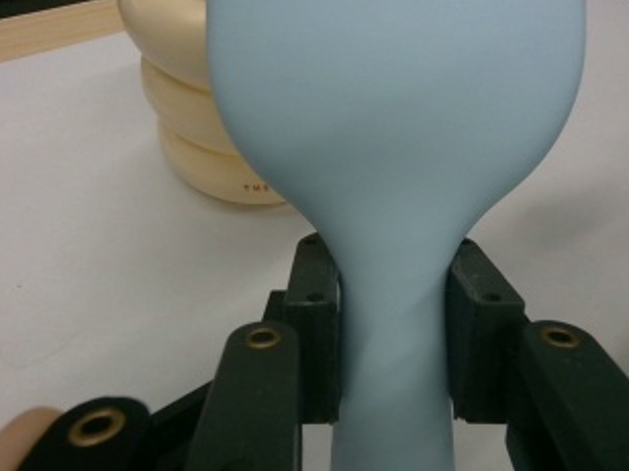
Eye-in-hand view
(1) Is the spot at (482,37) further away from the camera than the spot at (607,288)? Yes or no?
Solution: No.
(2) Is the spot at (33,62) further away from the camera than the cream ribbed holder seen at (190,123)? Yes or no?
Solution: Yes.
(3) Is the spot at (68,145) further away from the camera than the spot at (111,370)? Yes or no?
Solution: Yes.
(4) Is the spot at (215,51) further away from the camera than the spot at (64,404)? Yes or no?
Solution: No.
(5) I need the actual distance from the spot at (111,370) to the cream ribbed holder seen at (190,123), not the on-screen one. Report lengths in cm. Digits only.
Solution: 10.5
